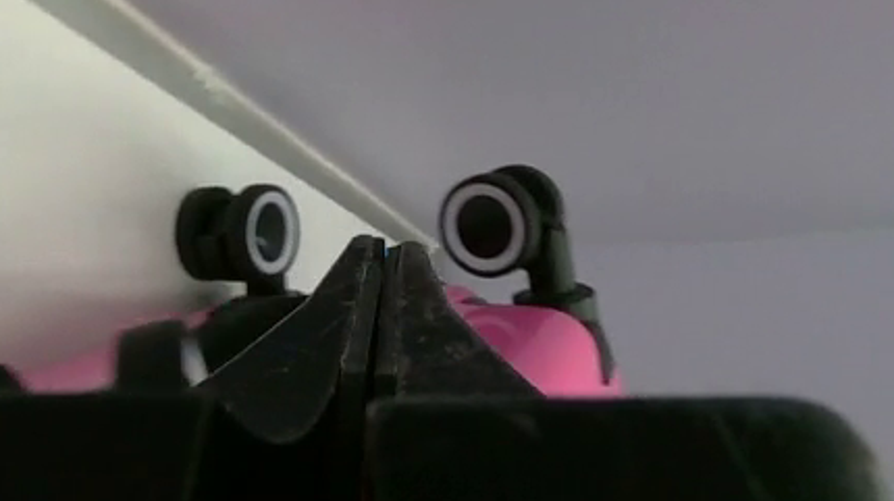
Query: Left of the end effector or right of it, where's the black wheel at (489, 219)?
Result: right
